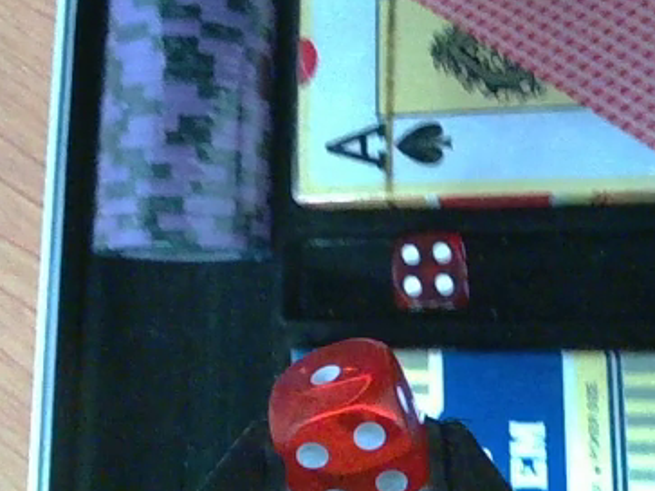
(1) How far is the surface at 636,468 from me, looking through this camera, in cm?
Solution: That's 13.7 centimeters.
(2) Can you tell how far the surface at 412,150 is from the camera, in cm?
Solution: 15.2 centimeters or so.
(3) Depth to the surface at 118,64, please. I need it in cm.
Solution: Estimated at 15.2 centimeters.
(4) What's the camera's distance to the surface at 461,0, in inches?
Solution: Approximately 6.0 inches.
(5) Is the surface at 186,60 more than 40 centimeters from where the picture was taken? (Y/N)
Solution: N
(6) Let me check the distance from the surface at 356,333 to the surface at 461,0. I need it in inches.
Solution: Estimated: 3.0 inches.
